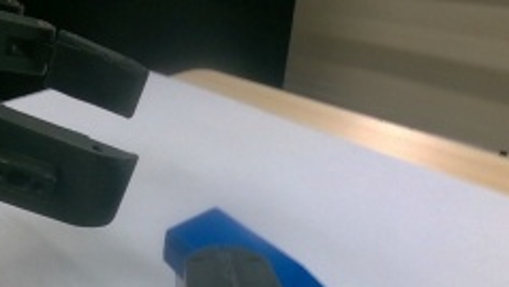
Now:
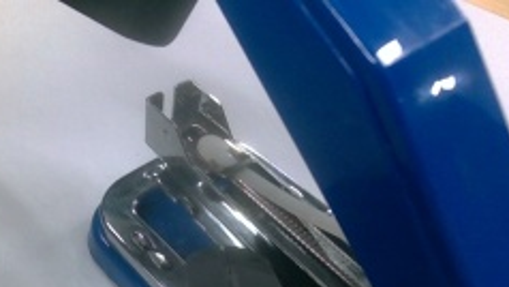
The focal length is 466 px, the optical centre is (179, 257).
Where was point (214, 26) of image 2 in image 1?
[225, 198]
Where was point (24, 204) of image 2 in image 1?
out of view
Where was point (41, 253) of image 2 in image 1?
out of view
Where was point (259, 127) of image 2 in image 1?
hidden
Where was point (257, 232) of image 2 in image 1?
out of view
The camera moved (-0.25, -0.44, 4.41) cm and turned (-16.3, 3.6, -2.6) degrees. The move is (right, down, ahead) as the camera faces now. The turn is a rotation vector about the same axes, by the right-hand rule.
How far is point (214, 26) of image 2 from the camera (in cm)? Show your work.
In image 1: (225, 198)
Lens distortion: small
With the camera's turn undone = (225, 198) rotated by (16.3, -3.6, 2.6) degrees = (204, 57)
Parallax in y = 57 − 26 = 31 px
Pixels from centre = 57 − 257 = -200 px
Depth = (focal length × move down − pixels from centre × move ahead) / parallax = (466 × (-0.44) − (-200) × 4.41) / 31 = (-205.04 − (-882)) / 31 = 676.96 / 31 = 21.8 cm
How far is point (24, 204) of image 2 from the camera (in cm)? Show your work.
In image 1: out of view, so can't triangulate
Depth by eye ≈ 14.7 cm
